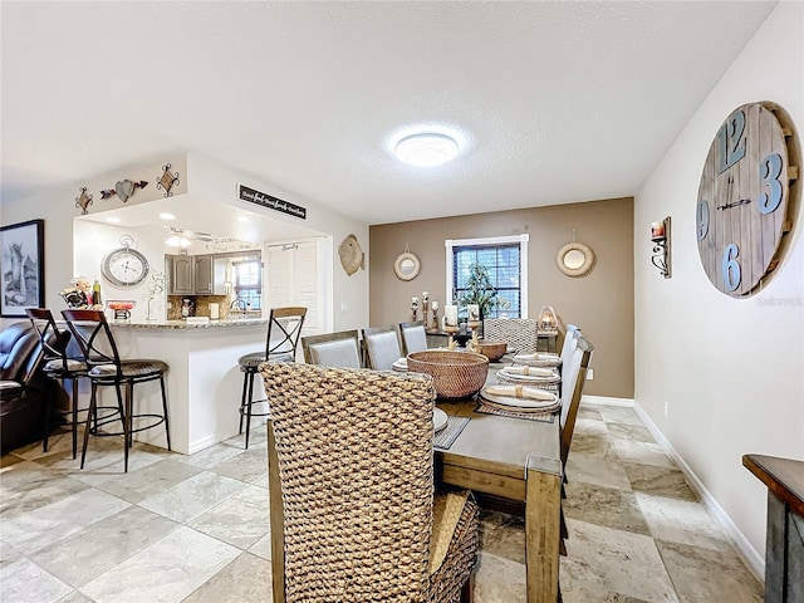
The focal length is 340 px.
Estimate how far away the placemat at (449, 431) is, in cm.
118.9
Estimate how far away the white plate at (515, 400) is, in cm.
145.3
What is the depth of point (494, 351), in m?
2.414
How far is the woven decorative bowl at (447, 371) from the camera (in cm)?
154.0
